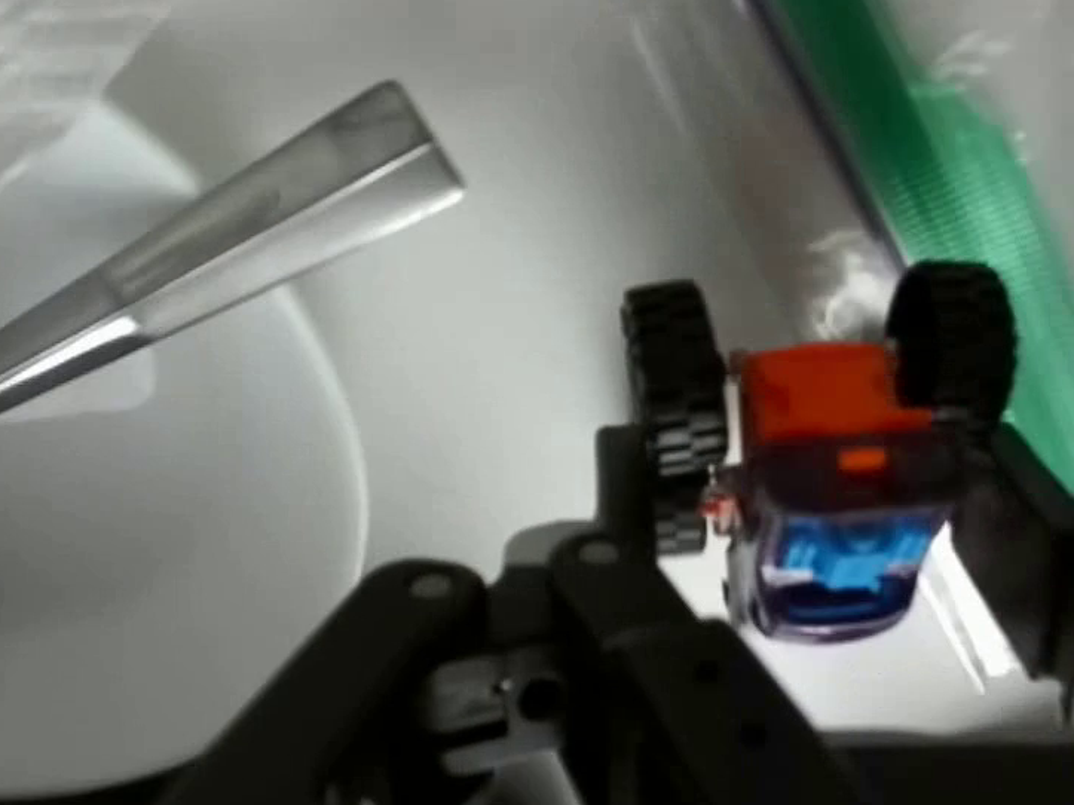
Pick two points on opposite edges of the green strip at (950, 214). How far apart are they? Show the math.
True span ≈ 2.4 cm
Endpoints: (894, 255), (1022, 163)
Span in pixels = √((1022 − 894)² + (255 − 163)²) = 158 px
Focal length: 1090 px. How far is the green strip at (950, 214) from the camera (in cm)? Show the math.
Distance from the camera = focal length × true span / span in pixels = 1090 × 2.4 / 158 = 16.6 cm
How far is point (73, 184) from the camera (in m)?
0.165
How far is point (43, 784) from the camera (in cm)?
22.4
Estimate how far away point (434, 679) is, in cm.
10.7
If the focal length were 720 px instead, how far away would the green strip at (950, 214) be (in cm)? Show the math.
Distance from the camera = focal length × true span / span in pixels = 720 × 2.4 / 158 = 10.9 cm
